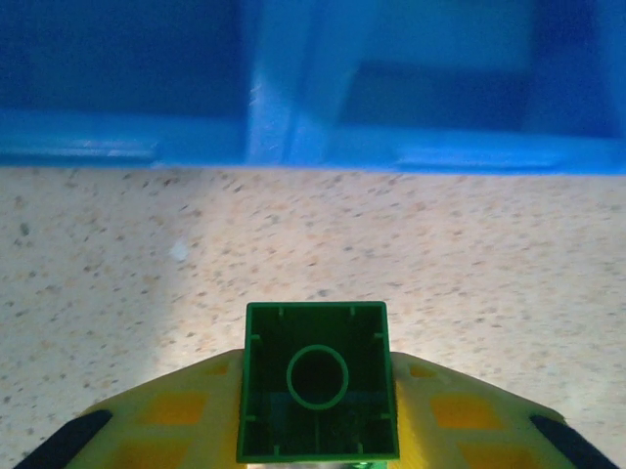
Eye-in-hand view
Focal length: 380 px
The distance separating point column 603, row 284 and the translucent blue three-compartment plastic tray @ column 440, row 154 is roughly 7 inches.
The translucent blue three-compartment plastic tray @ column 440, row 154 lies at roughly 6 inches from the camera.
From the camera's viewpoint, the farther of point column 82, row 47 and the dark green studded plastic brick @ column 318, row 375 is point column 82, row 47.
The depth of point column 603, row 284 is 9 inches.
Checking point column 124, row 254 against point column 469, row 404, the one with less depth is point column 469, row 404.
